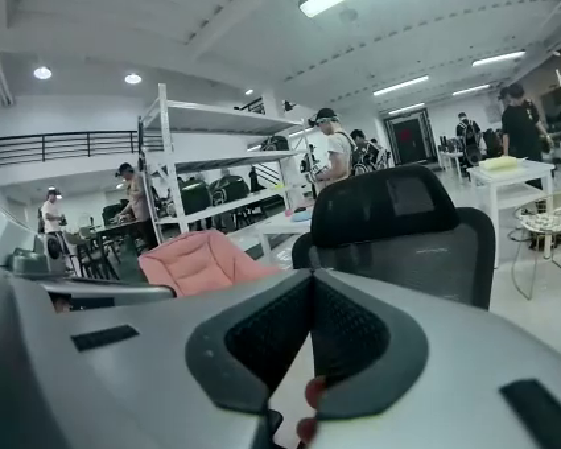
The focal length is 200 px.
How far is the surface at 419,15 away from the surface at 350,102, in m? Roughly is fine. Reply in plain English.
The distance separating the surface at 419,15 and the surface at 350,102 is roughly 2.97 m.
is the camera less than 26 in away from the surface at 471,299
Yes.
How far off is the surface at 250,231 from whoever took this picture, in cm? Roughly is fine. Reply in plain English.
The range from the camera to the surface at 250,231 is 232 cm.
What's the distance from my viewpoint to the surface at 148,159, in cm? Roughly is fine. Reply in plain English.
The range from the camera to the surface at 148,159 is 159 cm.
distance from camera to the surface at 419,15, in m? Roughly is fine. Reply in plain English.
From where the picture was taken, the surface at 419,15 is about 1.24 m away.
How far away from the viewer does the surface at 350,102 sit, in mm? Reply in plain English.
In camera coordinates, the surface at 350,102 has a depth of 4173 mm.
